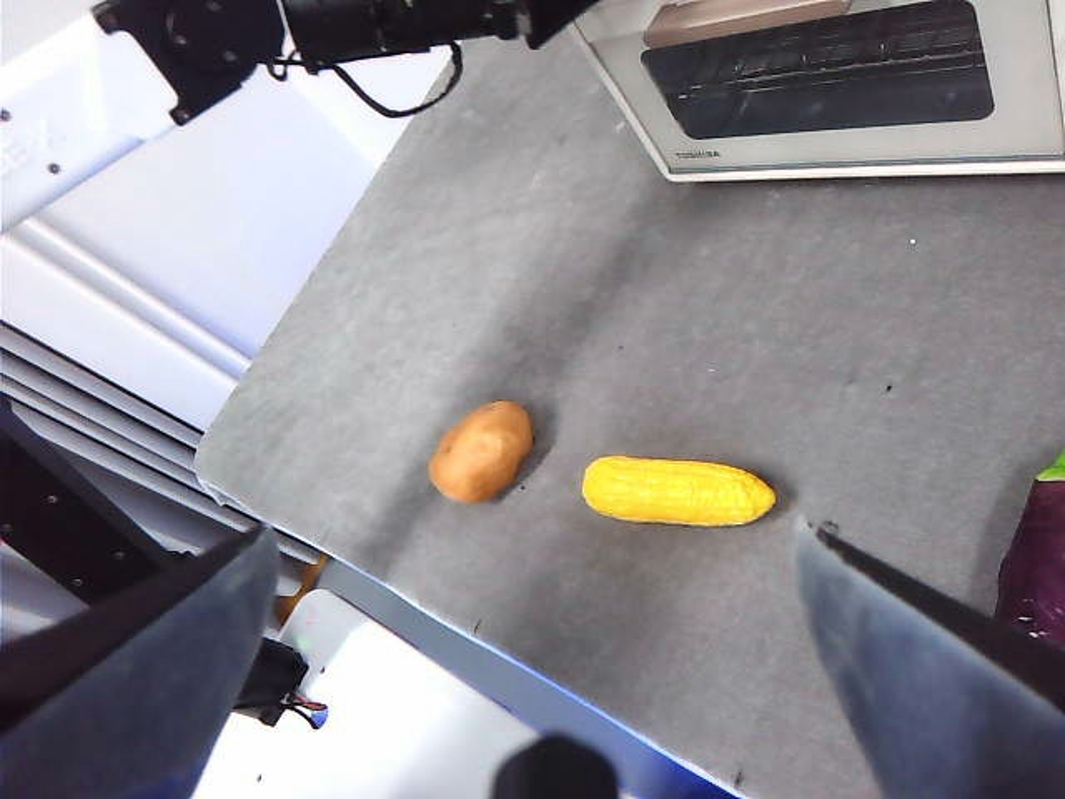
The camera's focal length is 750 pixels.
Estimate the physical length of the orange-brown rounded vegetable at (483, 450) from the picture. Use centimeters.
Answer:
about 9.2cm
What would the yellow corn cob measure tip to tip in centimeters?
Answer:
about 12.7cm
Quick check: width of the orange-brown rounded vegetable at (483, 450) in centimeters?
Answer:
about 6.2cm
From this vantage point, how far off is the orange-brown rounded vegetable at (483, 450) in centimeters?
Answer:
about 57.4cm
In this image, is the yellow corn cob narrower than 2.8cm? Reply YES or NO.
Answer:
NO
